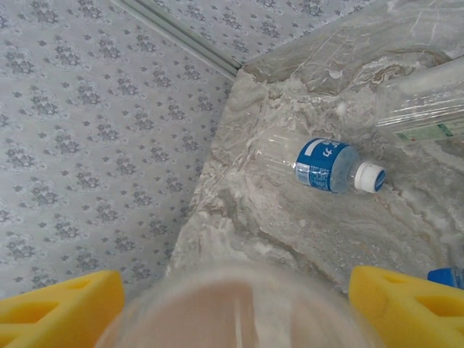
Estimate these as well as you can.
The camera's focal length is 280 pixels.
[request] Let me know the depth of the white cap. (in cm) A rough figure will do. Digits only.
[reply] 30
[request] Please work out how wide the white cap is. (in cm) A rough figure will do. Digits only.
[reply] 3
[request] Where along the depth axis is the Pocari Sweat bottle @ (326, 164), counting from the camera? (in cm) A rough figure will do. Digits only.
[reply] 31
[request] Does the Pocari Sweat bottle @ (326, 164) surpass 11 centimetres in width?
[reply] No.
[request] I need the length of the Pocari Sweat bottle @ (326, 164). (in cm) A rough figure will do. Digits only.
[reply] 17
